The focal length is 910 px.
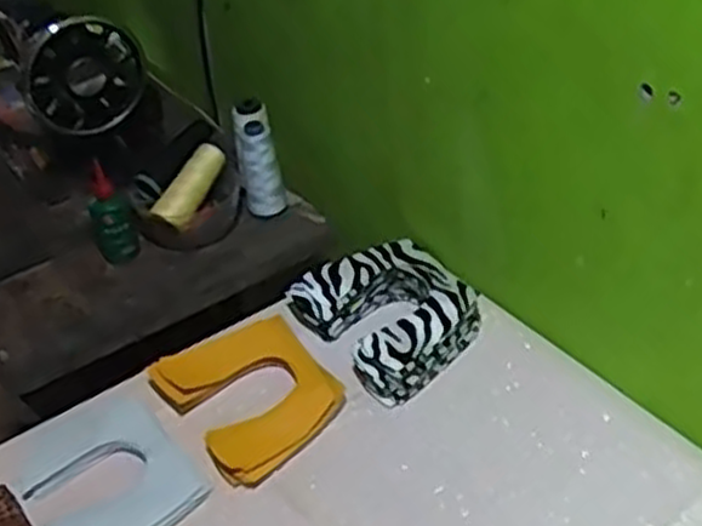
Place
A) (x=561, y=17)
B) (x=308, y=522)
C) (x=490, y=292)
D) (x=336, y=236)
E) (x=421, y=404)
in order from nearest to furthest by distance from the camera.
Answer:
(x=561, y=17), (x=308, y=522), (x=421, y=404), (x=490, y=292), (x=336, y=236)

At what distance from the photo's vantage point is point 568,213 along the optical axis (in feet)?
2.505

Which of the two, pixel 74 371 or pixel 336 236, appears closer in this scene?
pixel 74 371

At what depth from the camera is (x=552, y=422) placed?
2.563ft

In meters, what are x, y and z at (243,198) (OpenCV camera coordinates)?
(-0.126, -0.076, 1.070)

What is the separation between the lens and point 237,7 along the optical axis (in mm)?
1193

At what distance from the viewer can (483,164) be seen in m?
0.851

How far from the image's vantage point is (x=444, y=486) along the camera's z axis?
74.2 cm

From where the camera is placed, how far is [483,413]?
2.611 feet

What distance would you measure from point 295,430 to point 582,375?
0.861 feet

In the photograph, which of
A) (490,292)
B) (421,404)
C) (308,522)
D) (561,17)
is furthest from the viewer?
(490,292)

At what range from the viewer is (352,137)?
3.501 feet

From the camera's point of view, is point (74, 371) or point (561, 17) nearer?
point (561, 17)

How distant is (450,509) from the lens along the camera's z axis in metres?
0.724

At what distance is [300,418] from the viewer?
2.588 ft

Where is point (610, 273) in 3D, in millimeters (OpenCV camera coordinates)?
(217, 9, 749)

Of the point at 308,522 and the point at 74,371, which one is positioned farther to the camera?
the point at 74,371

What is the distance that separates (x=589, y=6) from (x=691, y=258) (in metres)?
0.202

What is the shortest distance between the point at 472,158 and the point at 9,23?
763mm

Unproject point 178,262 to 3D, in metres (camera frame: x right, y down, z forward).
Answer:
(-0.197, -0.001, 1.050)

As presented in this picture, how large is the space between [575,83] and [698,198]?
13.0 cm

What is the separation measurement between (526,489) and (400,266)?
261 millimetres

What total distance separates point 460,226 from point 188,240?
0.330 meters
